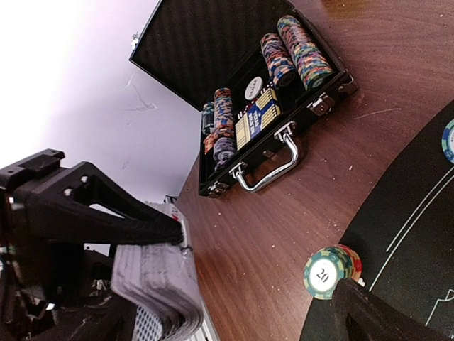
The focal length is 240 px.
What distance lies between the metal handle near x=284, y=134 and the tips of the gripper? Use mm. approx. 217 mm
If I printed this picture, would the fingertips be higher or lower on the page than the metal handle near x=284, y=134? lower
